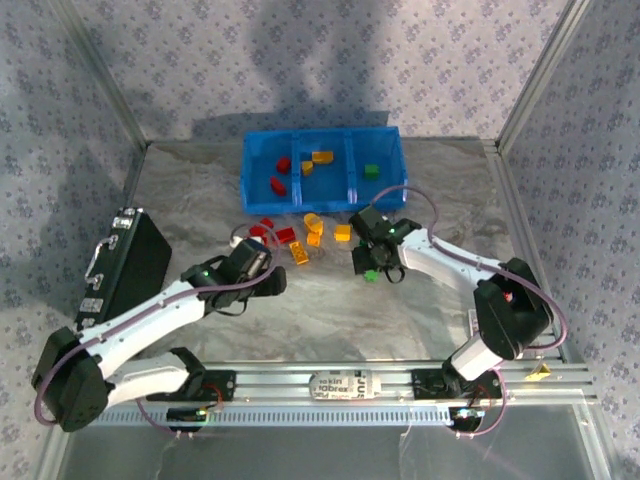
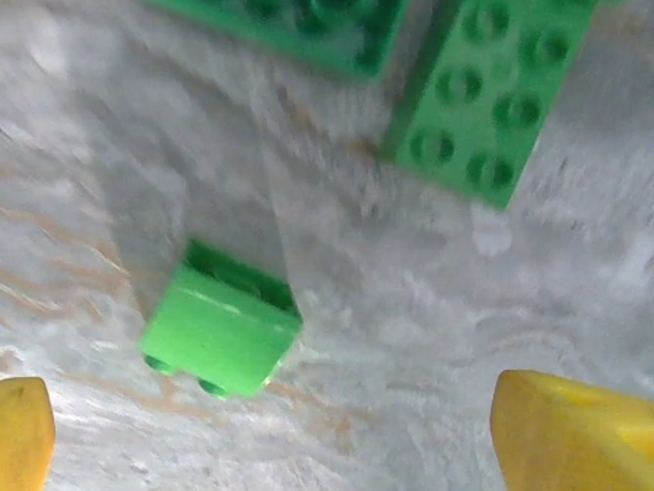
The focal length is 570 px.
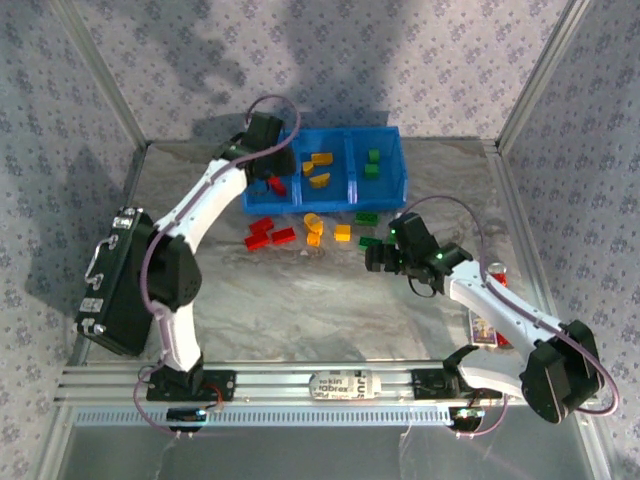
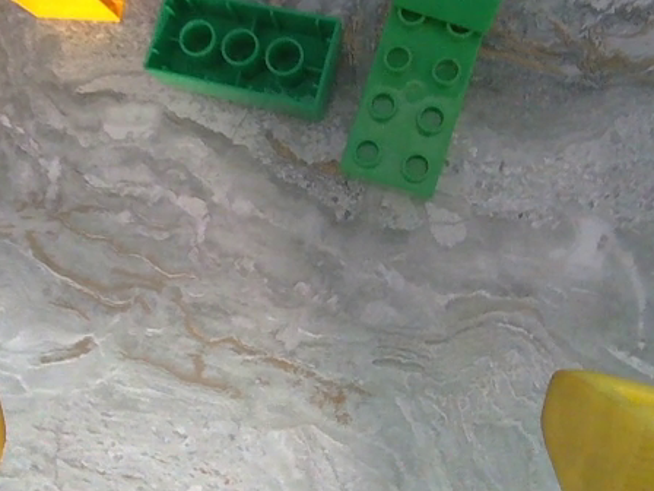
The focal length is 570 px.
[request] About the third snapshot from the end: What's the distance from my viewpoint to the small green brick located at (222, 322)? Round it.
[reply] That's 13 cm.
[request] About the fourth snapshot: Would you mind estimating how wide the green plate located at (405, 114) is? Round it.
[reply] 3 cm, roughly.
